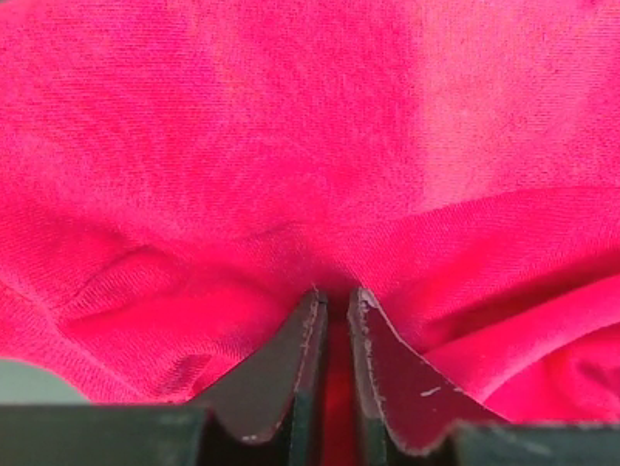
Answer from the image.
farther from camera (the point at (497,256) vs the point at (234,25)) ... the point at (497,256)
distance from the point at (497,256) to the point at (275,70) ... 0.068 metres
the point at (231,53) depth value ... 0.120 metres
the point at (480,390) distance from lens ... 0.141 metres
camera-to-point at (279,33) distance ... 0.120 metres
camera range to the point at (334,13) ... 0.119 metres
